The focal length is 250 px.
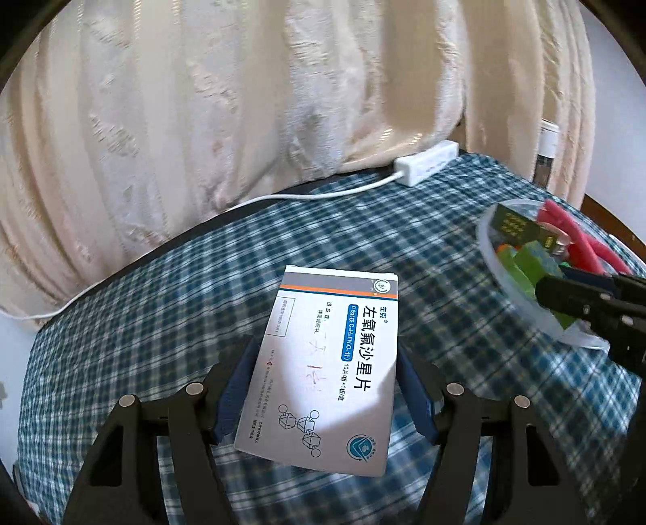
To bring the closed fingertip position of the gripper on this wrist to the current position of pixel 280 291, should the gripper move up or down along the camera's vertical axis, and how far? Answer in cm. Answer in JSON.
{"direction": "up", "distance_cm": 2.5}

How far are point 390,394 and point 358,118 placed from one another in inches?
15.94

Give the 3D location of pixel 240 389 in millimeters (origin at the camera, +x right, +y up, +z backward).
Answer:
(-33, -46, -87)

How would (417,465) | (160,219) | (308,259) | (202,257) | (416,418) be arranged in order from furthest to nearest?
(160,219) → (202,257) → (308,259) → (417,465) → (416,418)

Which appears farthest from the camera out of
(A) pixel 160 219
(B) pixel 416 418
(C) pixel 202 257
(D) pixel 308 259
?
(A) pixel 160 219

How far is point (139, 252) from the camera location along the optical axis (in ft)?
1.24

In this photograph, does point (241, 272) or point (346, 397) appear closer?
point (346, 397)

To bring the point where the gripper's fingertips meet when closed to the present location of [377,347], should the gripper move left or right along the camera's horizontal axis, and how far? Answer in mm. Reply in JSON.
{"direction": "right", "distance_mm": 24}

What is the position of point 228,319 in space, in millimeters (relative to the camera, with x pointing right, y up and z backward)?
(-97, -47, -238)

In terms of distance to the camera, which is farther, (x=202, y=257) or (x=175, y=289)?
(x=202, y=257)

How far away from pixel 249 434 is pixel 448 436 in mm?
76

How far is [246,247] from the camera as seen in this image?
0.33m

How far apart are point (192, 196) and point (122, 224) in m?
0.14

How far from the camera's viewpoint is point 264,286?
26.4 centimetres

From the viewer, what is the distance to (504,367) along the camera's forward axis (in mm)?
147

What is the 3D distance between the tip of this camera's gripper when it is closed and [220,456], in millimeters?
129

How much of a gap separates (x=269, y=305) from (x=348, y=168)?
0.28 meters

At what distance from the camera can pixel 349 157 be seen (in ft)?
1.29

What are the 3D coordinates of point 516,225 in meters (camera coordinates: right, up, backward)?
(0.197, 0.050, -0.195)

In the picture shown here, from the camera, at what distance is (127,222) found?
326 mm

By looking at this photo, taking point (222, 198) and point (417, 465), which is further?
point (222, 198)

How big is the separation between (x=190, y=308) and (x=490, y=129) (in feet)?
2.35

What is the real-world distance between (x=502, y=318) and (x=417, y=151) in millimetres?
296

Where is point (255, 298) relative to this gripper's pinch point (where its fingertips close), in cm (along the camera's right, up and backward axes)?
(-7.1, 0.9, -12.2)

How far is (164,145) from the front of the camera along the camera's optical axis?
28.7 cm

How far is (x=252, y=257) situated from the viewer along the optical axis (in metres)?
0.30

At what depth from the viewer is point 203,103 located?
0.27 m
